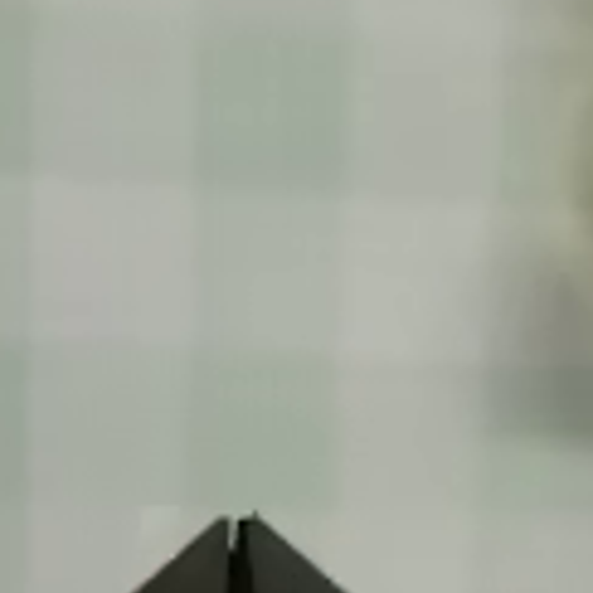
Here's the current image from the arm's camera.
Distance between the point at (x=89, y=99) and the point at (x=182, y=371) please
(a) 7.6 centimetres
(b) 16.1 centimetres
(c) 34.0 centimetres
(a) 7.6 centimetres
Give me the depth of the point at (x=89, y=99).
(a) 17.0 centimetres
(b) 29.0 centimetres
(b) 29.0 centimetres
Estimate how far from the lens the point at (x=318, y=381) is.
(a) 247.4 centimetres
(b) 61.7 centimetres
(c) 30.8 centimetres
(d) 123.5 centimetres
(c) 30.8 centimetres
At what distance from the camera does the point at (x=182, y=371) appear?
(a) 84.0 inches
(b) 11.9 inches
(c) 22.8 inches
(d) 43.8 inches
(b) 11.9 inches
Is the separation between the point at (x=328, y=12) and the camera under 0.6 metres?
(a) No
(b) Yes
(b) Yes
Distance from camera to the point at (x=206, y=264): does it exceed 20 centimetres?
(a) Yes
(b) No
(a) Yes
